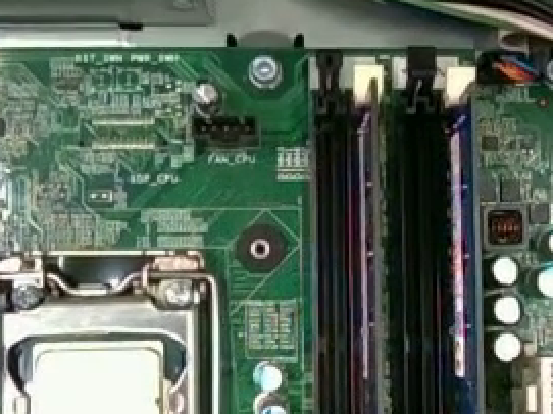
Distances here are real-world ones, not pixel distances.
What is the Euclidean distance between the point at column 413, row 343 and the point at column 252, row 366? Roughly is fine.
4 cm.
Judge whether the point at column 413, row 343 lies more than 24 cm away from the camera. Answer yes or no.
No.
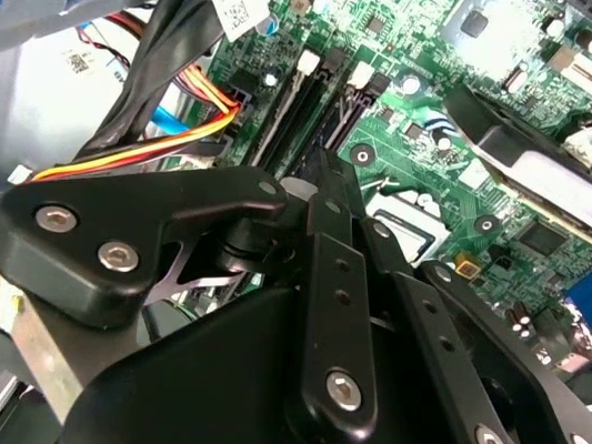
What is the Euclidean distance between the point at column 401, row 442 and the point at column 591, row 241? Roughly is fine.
11 cm.
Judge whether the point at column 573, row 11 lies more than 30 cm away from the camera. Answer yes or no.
No.
